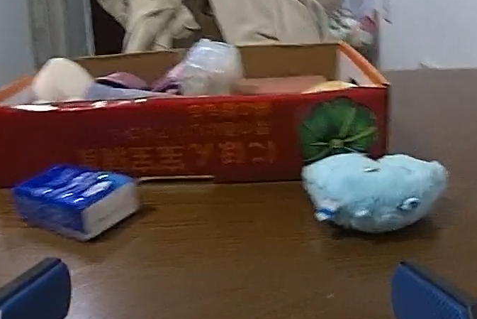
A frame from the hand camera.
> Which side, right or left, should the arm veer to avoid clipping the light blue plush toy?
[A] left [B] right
A
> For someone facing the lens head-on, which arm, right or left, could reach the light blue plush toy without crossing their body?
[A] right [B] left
B
